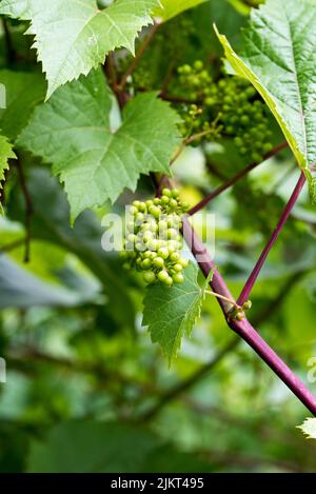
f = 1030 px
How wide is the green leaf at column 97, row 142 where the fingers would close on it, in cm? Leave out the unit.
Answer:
9.8
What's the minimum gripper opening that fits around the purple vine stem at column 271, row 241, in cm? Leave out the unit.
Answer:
0.3
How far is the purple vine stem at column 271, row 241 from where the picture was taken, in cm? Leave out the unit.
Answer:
59.5
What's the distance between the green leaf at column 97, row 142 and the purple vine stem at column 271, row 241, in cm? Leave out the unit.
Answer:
13.0
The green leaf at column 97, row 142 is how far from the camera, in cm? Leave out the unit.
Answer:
64.5
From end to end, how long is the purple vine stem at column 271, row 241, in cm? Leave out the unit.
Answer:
8.2
